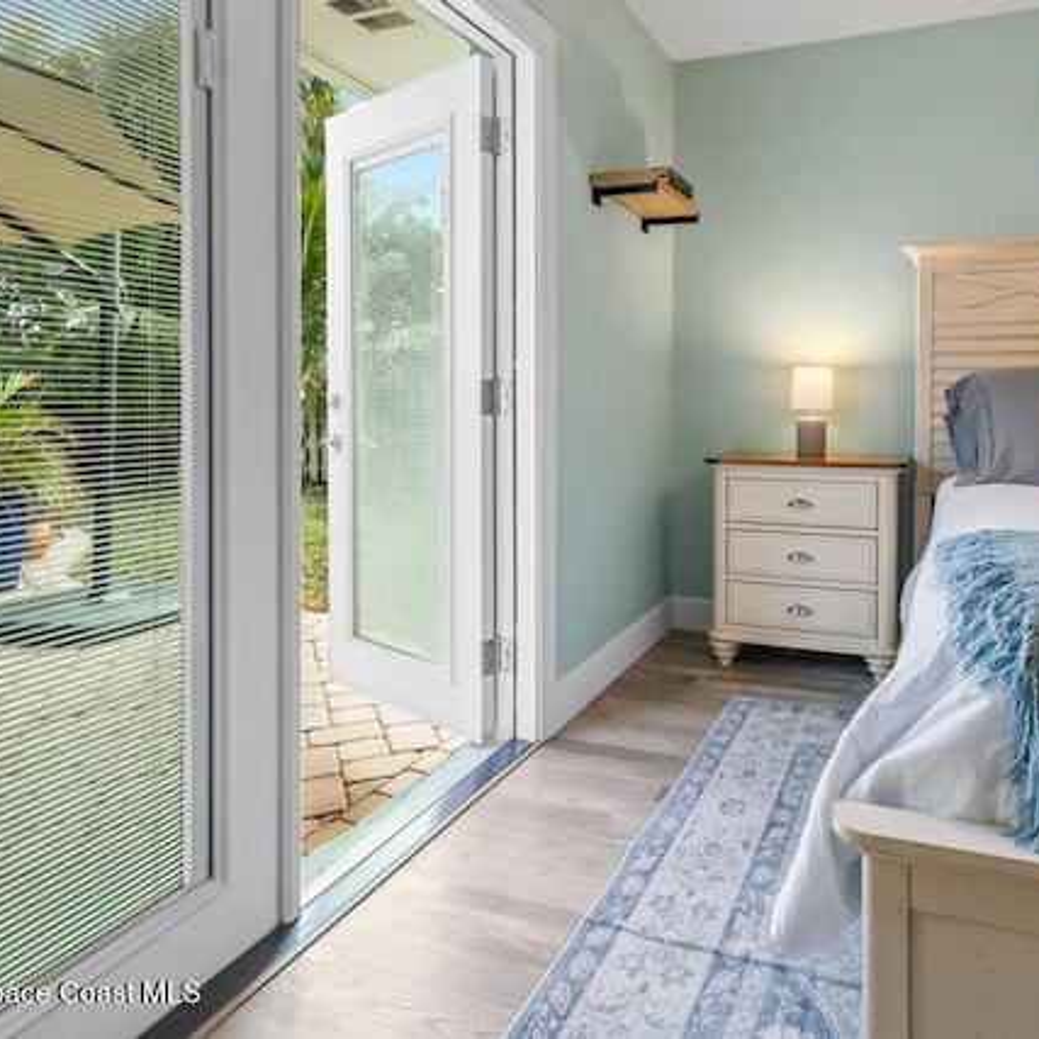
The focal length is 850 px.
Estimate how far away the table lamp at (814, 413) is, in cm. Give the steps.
Opposite edges: (813, 365), (811, 461)
Physical span ≈ 35.8 cm
Apparent span = sqrt((813 - 811)^2 + (461 - 365)^2) = 96 px
Depth = focal length * physical span / apparent span = 850 * 35.8 / 96 = 317.0 cm
